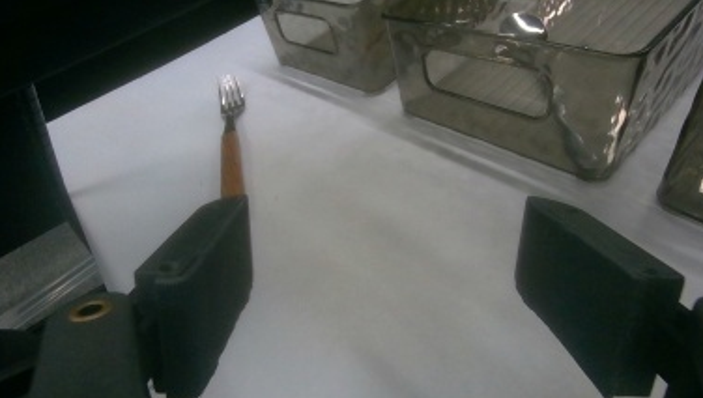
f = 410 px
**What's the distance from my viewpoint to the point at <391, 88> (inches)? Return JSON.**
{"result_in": 13.4}

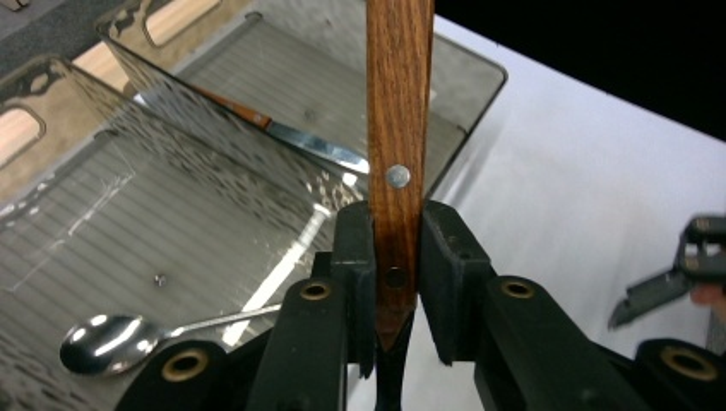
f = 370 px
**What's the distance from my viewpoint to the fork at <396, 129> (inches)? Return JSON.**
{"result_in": 3.1}

